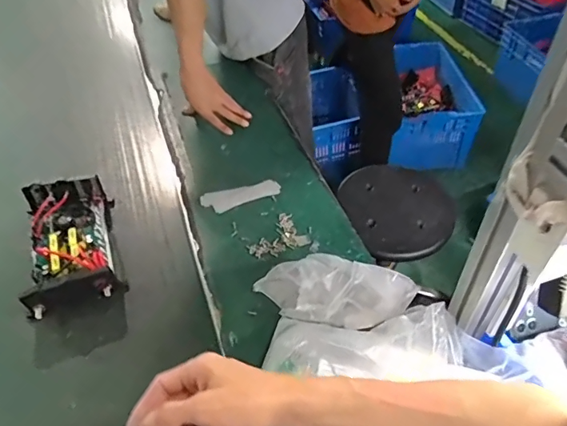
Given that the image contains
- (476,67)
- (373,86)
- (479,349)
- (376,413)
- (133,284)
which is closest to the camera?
(376,413)

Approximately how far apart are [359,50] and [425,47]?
26.13 inches

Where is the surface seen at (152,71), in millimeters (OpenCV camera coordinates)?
(-337, -364, 1218)

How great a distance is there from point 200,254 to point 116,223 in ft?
0.61

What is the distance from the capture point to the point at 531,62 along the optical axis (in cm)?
206.2

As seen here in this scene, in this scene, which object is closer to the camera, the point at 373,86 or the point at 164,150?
the point at 164,150

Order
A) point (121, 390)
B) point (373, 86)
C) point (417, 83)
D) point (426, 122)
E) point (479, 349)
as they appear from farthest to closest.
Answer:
point (417, 83) → point (426, 122) → point (373, 86) → point (121, 390) → point (479, 349)

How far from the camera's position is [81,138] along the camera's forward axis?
3.709 feet

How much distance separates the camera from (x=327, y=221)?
34.09 inches

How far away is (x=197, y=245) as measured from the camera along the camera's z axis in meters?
0.85

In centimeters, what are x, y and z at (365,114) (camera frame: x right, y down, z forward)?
(30.9, -37.0, 171.5)

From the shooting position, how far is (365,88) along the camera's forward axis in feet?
5.33

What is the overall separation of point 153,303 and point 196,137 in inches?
16.38

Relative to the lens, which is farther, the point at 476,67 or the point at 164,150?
the point at 476,67

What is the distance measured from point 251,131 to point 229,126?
0.05 metres

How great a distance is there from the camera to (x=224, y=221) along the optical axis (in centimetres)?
88.7

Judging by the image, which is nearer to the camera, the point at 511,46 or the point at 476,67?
the point at 511,46

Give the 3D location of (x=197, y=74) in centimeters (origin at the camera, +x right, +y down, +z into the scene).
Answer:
(-18.6, -30.0, 101.6)

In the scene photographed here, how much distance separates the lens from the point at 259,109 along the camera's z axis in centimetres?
108.3

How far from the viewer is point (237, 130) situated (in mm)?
1059

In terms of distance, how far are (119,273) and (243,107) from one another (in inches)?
18.56

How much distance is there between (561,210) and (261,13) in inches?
35.51

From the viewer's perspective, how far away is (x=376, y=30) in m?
1.37
